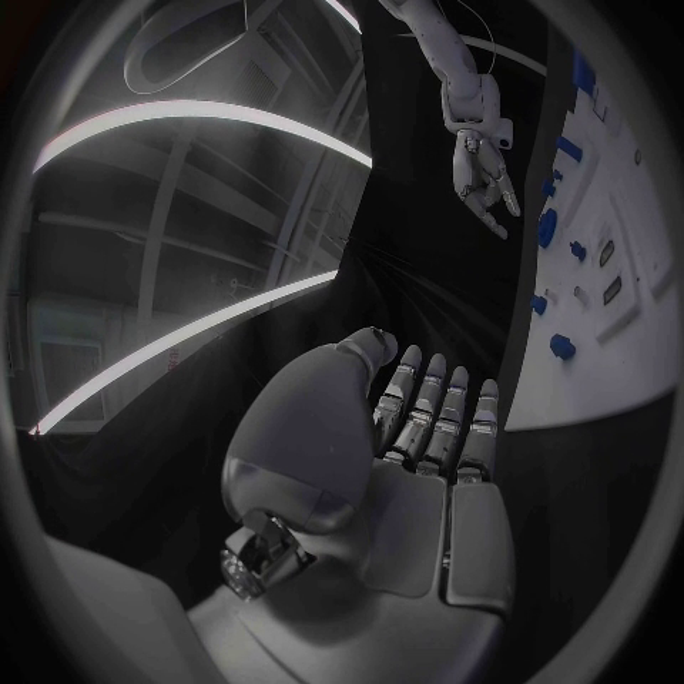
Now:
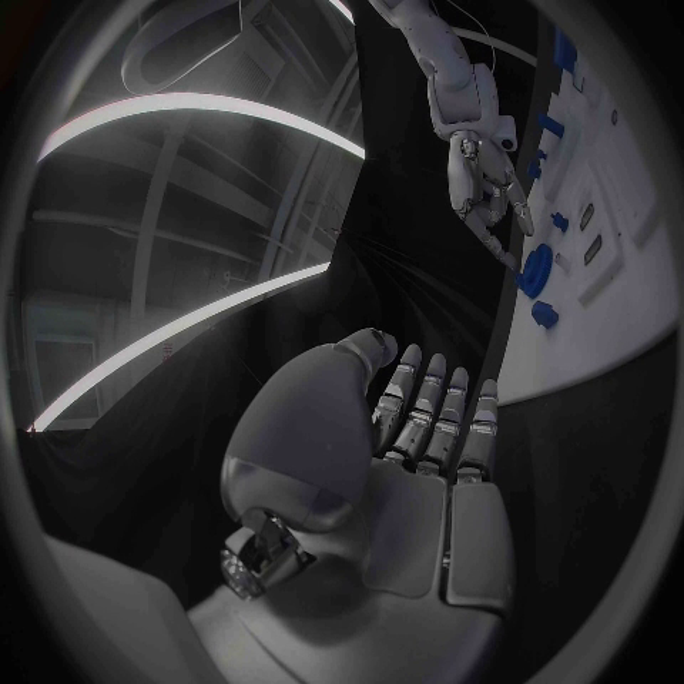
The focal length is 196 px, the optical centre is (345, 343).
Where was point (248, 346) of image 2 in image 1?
[256, 357]
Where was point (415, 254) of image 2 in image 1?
[423, 264]
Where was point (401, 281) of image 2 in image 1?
[408, 291]
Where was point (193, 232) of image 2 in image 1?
[200, 239]
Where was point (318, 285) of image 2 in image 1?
[325, 294]
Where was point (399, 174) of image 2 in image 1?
[406, 183]
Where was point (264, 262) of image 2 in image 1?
[271, 270]
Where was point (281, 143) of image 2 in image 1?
[288, 151]
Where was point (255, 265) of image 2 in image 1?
[262, 273]
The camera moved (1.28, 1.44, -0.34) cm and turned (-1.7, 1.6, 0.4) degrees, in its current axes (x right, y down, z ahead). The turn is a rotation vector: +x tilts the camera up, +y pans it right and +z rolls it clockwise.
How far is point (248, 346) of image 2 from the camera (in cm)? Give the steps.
In image 1: (256, 357)
Lens distortion: too large to triangulate
Depth by eye ~ 78.6 cm
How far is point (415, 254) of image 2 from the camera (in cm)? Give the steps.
In image 1: (423, 264)
Lens distortion: too large to triangulate
Depth by eye ~ 116.8 cm
